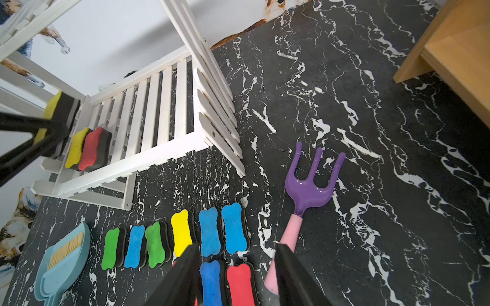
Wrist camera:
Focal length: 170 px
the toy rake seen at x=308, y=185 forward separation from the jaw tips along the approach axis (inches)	6.4
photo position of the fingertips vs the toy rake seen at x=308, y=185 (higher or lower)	lower
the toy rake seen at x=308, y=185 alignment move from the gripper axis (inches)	4.4 to the right, then 3.0 down
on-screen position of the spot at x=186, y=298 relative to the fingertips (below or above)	below
